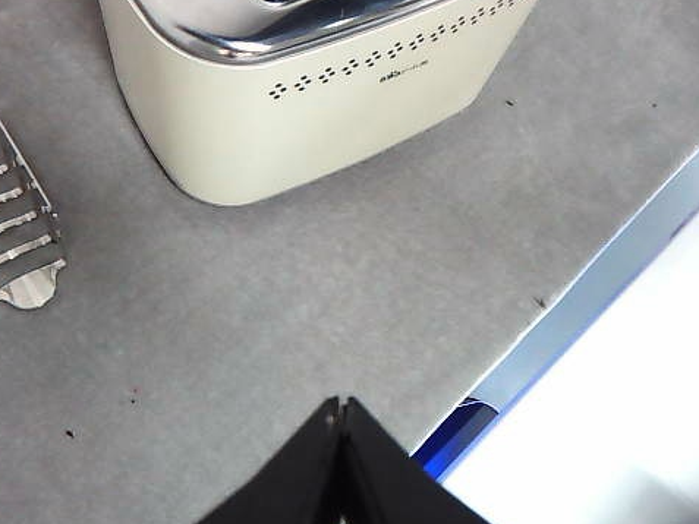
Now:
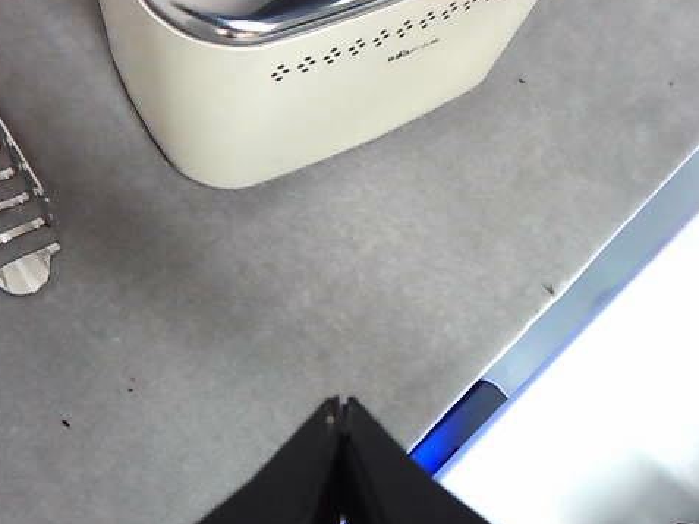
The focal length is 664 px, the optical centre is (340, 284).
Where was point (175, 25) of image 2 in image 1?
[178, 46]
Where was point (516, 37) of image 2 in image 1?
[504, 62]
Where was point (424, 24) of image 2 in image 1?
[413, 45]
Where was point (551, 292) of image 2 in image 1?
[542, 304]
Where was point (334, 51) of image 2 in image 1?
[329, 71]
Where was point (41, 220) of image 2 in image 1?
[48, 237]
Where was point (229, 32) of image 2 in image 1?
[230, 52]
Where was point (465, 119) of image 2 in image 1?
[456, 139]
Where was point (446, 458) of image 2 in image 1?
[442, 469]
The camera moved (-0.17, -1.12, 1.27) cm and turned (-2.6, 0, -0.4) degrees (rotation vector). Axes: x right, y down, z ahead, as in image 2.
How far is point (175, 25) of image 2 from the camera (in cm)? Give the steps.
Match in image 1: (178, 46)
Lens distortion: small
With the camera's turn undone = (178, 46) rotated by (2.6, 0, 0.4) degrees = (177, 10)
Parallax in y = 10 - 25 = -15 px
Pixels from centre = 10 - 284 = -274 px
Depth = (focal length · move down - pixels from centre · move ahead) / parallax = (664 · (-1.12) - (-274) · 1.27) / (-15) = (-743.68 - (-347.98)) / (-15) = -395.7 / (-15) = 26.4 cm
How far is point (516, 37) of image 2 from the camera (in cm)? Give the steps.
Match in image 1: (504, 62)
Lens distortion: small
With the camera's turn undone = (504, 62) rotated by (2.6, 0, 0.4) degrees = (508, 29)
Parallax in x = 508 - 516 = -8 px, too small to triangulate
Depth ≈ 50.9 cm
